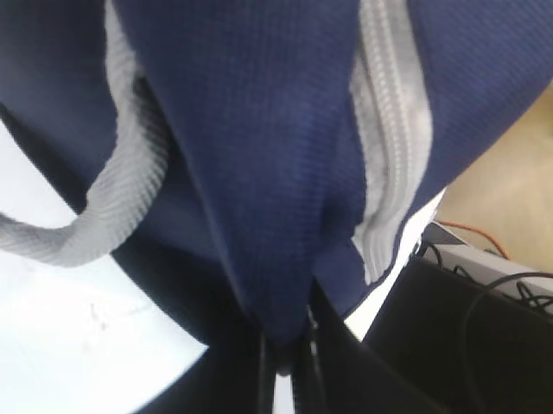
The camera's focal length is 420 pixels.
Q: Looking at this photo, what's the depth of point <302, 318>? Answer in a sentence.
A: The estimated depth of point <302, 318> from the camera is 9.1 centimetres.
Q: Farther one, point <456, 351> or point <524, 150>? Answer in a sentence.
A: Out of point <456, 351> and point <524, 150>, the one further from the camera is point <524, 150>.
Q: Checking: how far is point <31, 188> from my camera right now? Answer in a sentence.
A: Relative to the camera, point <31, 188> sits at a depth of 27.0 centimetres.
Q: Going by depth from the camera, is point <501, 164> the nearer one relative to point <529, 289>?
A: nope
